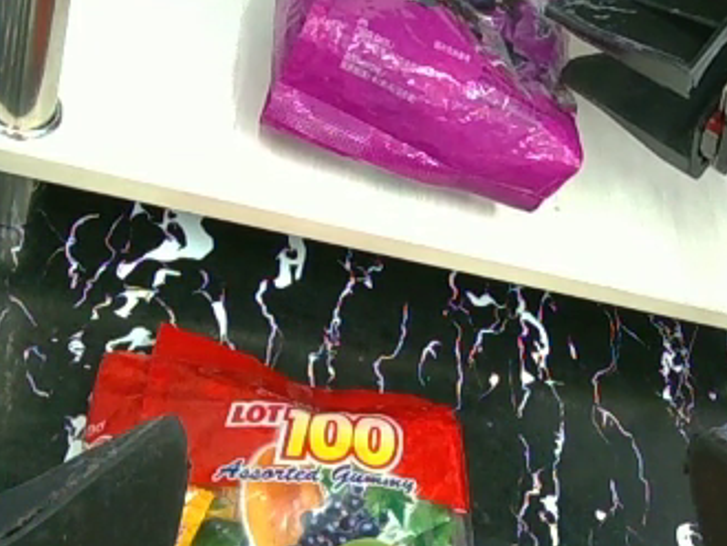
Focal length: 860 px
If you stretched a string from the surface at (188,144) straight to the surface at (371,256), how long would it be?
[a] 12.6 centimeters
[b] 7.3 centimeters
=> [a] 12.6 centimeters
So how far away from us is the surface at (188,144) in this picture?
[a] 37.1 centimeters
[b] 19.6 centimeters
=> [a] 37.1 centimeters
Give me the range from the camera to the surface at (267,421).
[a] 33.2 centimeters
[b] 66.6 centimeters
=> [a] 33.2 centimeters
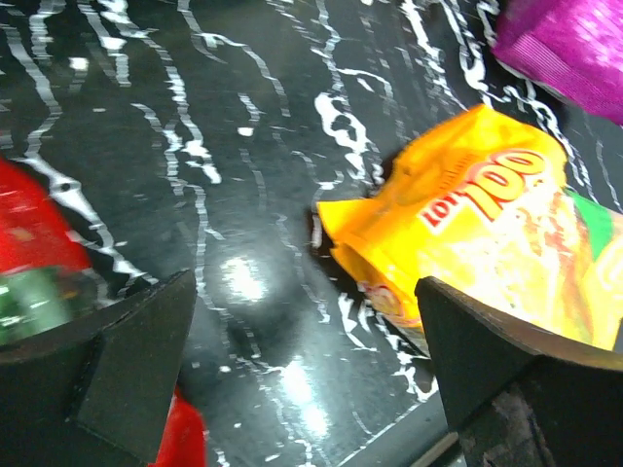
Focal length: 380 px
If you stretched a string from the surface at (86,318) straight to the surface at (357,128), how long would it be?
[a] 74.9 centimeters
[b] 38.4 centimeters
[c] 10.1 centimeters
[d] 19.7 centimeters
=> [d] 19.7 centimeters
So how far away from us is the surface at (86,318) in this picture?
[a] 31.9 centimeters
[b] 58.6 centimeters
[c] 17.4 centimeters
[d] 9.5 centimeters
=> [d] 9.5 centimeters
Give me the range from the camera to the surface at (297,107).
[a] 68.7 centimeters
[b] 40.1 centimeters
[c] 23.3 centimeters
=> [c] 23.3 centimeters
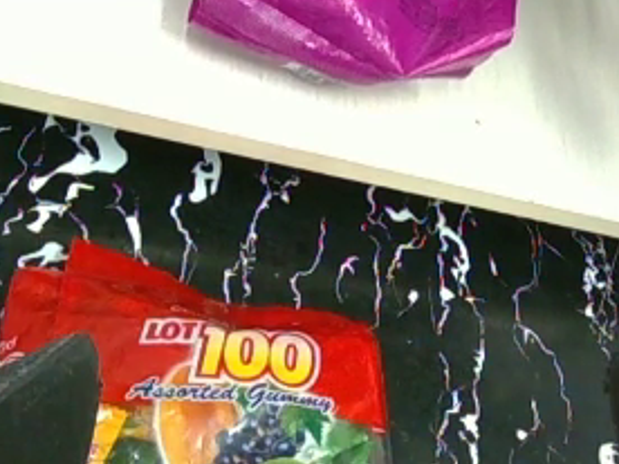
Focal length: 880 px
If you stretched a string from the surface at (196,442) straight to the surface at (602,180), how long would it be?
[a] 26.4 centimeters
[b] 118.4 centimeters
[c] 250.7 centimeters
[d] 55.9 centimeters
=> [a] 26.4 centimeters
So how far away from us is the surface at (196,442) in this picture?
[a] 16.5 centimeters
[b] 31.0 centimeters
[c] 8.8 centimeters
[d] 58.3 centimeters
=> [b] 31.0 centimeters
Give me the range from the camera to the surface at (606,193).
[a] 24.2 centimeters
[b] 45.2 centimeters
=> [b] 45.2 centimeters
